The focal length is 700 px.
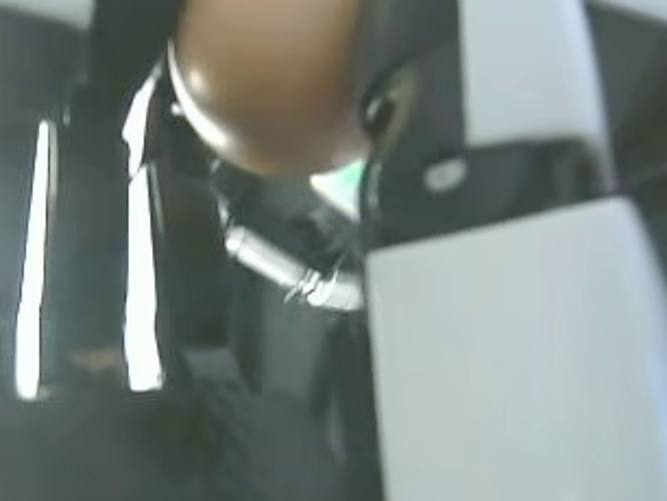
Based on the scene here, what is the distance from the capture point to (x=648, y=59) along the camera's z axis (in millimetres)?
807

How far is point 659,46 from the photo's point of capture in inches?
31.51

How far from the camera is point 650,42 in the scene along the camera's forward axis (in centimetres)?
80.2

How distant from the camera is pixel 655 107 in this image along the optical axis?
0.815m

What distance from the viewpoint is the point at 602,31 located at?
821mm
